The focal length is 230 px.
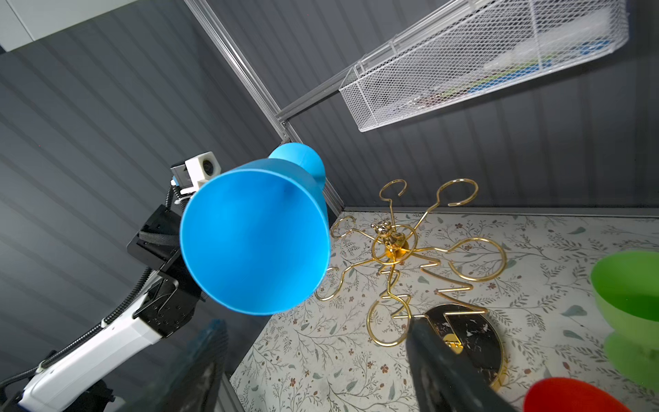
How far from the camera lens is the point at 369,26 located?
0.51 metres

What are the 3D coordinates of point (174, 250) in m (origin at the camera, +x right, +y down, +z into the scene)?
(-0.201, 0.062, 0.321)

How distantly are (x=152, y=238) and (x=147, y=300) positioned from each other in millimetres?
99

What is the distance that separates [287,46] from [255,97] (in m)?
0.24

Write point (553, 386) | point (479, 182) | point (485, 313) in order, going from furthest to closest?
point (479, 182), point (485, 313), point (553, 386)

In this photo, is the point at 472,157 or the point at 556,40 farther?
the point at 472,157

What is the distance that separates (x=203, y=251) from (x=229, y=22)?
870mm

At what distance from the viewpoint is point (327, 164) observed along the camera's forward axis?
95.7cm

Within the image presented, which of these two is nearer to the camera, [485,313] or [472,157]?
[485,313]

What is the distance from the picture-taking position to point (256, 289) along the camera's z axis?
0.14 m

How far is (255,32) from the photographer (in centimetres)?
71.5

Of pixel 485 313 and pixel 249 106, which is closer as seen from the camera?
pixel 485 313

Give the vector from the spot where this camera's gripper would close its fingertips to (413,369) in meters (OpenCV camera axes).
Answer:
(0.036, 0.011, -0.005)

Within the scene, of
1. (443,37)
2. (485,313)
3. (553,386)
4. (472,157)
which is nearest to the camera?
(553,386)

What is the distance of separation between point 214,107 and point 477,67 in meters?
0.75

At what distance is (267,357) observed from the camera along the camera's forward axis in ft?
2.32

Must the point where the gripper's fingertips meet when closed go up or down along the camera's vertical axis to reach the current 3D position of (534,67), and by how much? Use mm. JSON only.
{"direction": "up", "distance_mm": 221}

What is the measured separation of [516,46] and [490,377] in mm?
484

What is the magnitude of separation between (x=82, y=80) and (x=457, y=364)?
89.4 cm

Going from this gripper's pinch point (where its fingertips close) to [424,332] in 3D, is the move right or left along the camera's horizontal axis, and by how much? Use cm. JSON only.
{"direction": "right", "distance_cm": 3.7}

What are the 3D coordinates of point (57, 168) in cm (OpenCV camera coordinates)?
(-63.7, -7.6, 56.0)

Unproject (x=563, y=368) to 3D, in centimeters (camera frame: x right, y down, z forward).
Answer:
(37.3, 23.8, 35.3)

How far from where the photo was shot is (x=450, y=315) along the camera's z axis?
0.48 meters

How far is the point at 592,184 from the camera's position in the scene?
468mm

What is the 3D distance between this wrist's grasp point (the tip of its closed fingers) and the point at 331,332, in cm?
61.3

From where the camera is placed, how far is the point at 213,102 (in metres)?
0.79

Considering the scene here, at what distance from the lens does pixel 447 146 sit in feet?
1.96
